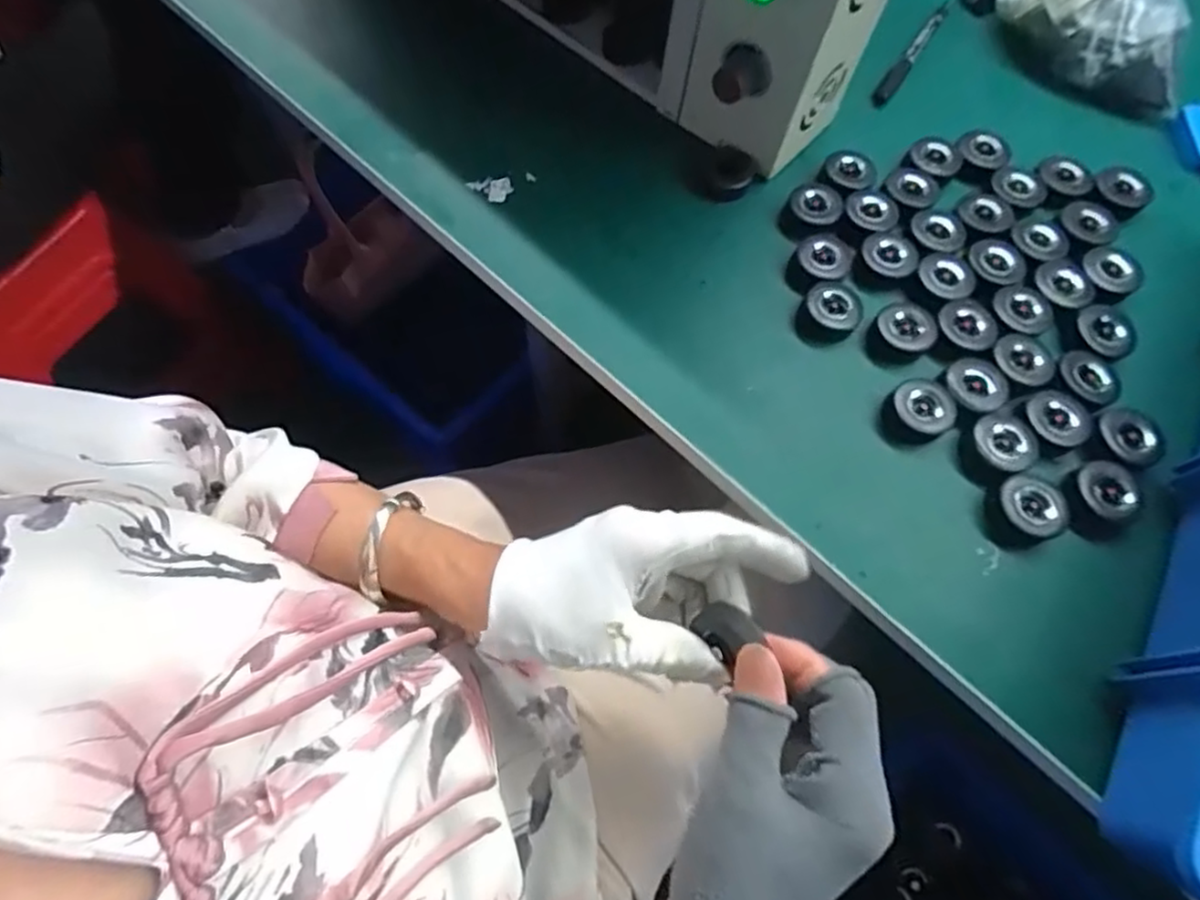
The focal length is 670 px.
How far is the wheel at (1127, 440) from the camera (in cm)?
39.9
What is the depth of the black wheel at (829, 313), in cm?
44.5
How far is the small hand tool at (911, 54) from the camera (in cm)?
55.4
